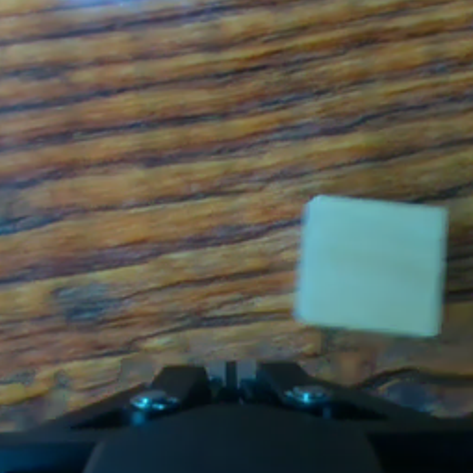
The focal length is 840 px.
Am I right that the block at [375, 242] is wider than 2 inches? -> Yes
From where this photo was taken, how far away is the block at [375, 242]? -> Roughly 0.384 metres from the viewpoint.
